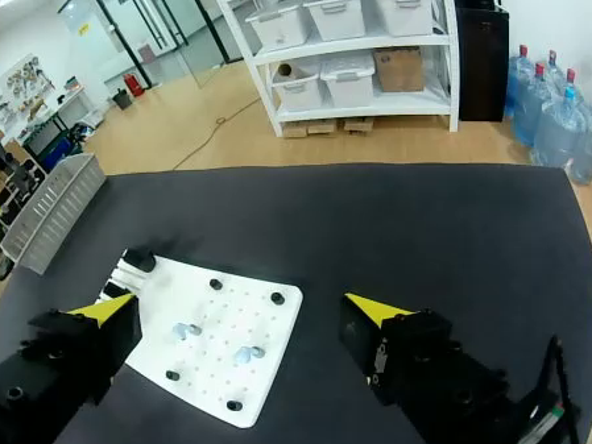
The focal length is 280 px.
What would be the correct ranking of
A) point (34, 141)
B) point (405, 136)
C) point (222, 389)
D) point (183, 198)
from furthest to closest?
point (34, 141)
point (405, 136)
point (183, 198)
point (222, 389)

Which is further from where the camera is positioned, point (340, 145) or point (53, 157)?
point (53, 157)

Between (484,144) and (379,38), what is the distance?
2.682 feet

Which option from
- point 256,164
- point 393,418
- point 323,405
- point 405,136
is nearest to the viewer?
point 393,418

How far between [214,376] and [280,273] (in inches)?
5.39

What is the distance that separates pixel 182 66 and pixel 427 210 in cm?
404.7

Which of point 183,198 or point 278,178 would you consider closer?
point 278,178

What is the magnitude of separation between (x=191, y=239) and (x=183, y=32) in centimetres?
361.9

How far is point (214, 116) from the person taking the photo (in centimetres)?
224.2

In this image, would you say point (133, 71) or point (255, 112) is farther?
point (133, 71)

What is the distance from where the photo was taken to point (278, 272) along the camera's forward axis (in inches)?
12.46

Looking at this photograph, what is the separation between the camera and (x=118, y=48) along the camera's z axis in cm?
298.0

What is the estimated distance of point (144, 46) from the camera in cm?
300.5

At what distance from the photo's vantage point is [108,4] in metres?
2.35

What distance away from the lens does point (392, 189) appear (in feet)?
1.14

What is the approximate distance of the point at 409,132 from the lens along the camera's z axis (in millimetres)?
1496

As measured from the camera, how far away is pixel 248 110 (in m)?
2.15

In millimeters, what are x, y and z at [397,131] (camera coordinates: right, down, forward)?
(621, -524, 1530)

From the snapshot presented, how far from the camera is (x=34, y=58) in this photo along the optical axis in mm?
2107

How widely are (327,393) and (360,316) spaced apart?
180mm

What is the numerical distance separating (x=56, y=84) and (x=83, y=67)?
642 millimetres

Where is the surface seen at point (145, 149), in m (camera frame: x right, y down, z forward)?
(-1.384, -0.671, 2.264)

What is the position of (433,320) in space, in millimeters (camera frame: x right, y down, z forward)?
(45, 32, 78)
